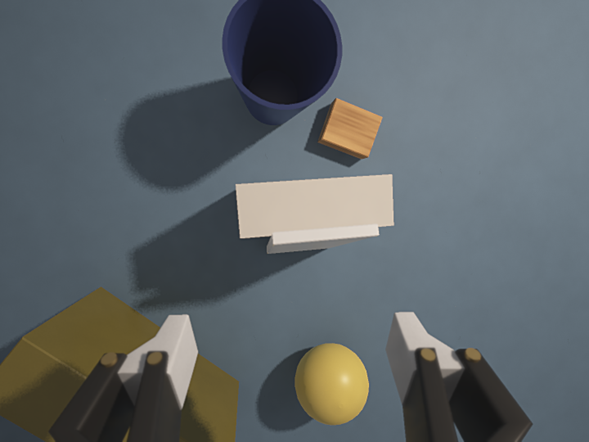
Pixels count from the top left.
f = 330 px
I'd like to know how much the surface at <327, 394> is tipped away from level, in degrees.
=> 24
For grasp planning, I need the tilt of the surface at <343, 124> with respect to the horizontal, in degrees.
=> 0
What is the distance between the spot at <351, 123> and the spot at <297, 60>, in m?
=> 0.070
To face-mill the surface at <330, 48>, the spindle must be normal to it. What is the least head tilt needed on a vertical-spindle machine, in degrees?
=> 84
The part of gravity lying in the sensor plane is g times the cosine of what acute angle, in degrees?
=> 81
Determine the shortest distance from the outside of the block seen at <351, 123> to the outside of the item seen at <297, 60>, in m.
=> 0.026
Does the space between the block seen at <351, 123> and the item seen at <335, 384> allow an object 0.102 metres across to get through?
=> yes
